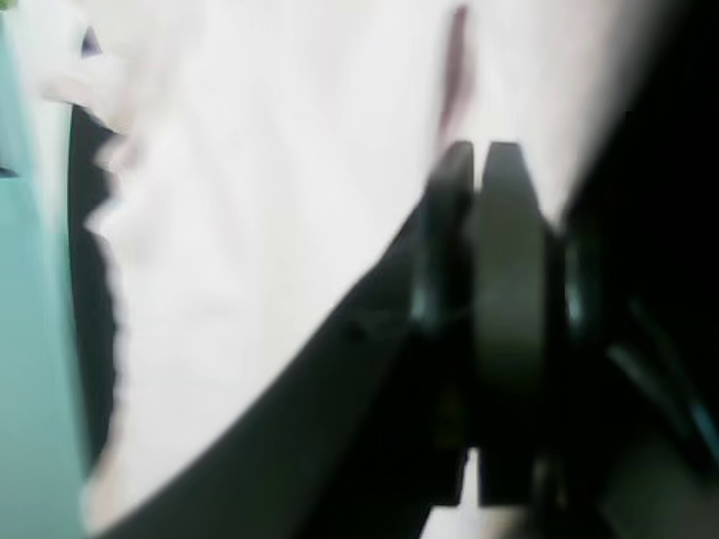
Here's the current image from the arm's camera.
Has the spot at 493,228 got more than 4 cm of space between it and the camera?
Yes
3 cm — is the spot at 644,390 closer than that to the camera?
No
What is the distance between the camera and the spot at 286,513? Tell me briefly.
From the lens, the spot at 286,513 is about 6.5 cm away.
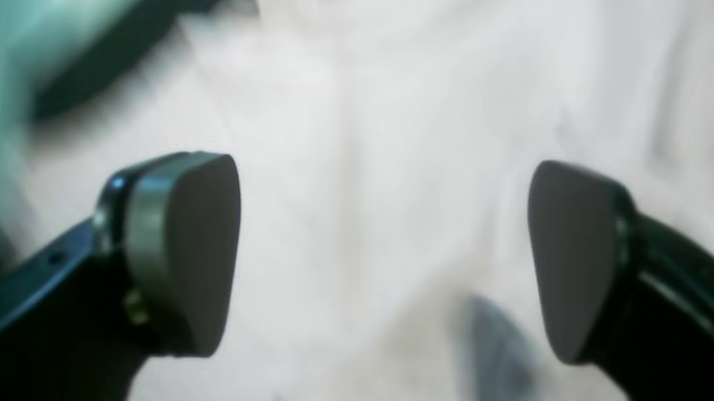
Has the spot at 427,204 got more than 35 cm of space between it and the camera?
No
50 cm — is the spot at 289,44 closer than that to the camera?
Yes
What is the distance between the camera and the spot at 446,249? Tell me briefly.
From the lens, the spot at 446,249 is about 23.7 cm away.
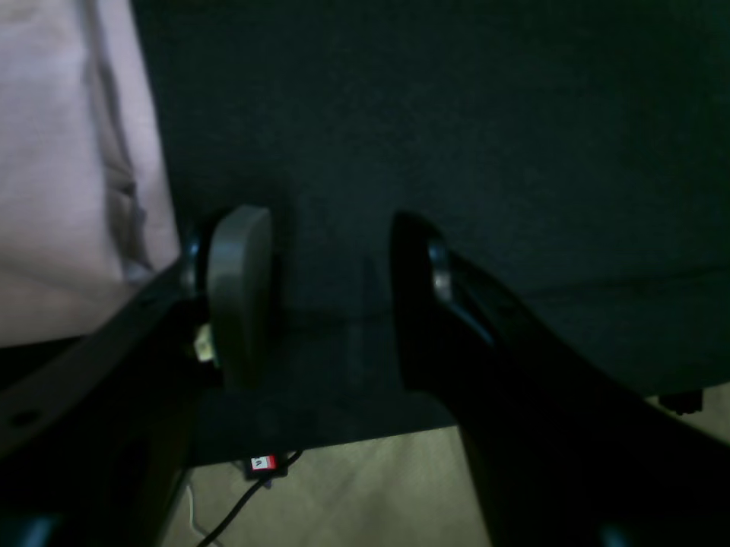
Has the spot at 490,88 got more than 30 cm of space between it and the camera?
No
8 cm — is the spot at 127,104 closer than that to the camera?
No
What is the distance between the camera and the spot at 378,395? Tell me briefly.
From the lens, the spot at 378,395 is about 17.9 cm away.
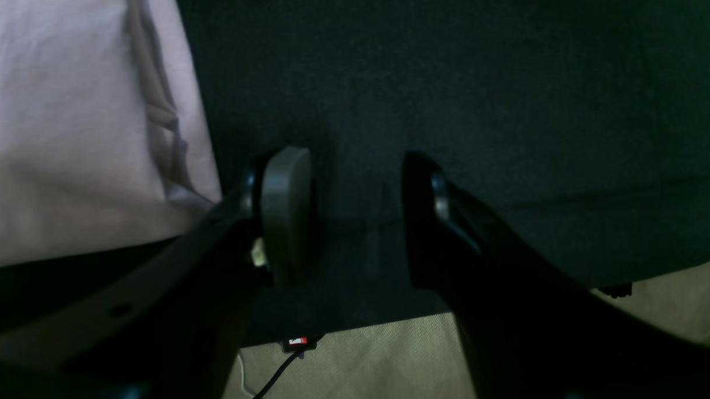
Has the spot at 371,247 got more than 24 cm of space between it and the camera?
No
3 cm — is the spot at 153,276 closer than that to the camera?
No
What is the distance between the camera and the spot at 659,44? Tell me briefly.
From the lens, the spot at 659,44 is about 16.8 cm away.
